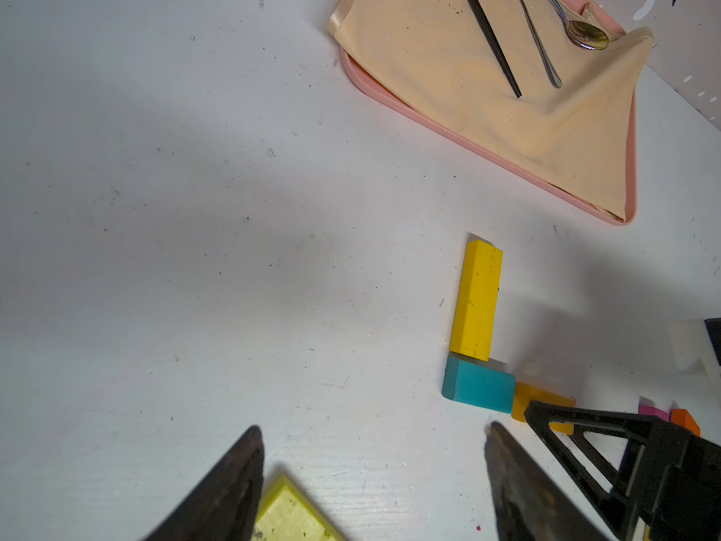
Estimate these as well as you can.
Estimate the distance between the camera and the surface at [718, 81]. Roughly is fine. Reply in plain English.
Answer:
The surface at [718, 81] sits about 478 mm away.
what is the distance from camera to the surface at [518, 98] minus the distance to the surface at [295, 215]
Roughly is fine. Reply in plain English.
Answer:
by 93 mm
Who's farther from the camera here, the surface at [225, 506] or the surface at [322, 439]? Reply in plain English.
Answer:
It's the surface at [322, 439].
Is the surface at [468, 440] nearer to the point the photo was taken from than the surface at [84, 458]? Reply YES or NO.
Answer:
NO
How far is the surface at [295, 215] located from the surface at [468, 440]? Roughly is fine. Reply in plain English.
Answer:
Estimated: 210 mm.
